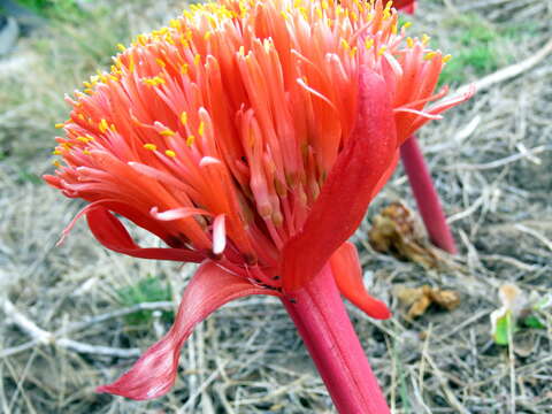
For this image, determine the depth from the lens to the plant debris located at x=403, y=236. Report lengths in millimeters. 518
